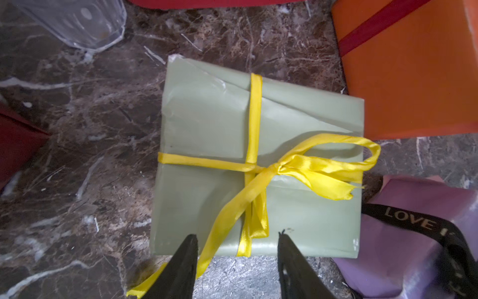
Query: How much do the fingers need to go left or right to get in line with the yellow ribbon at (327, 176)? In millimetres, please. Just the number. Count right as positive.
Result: +69
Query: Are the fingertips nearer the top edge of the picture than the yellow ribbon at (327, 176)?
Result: no
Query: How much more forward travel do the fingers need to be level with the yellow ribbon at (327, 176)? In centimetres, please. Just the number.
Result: 4.3
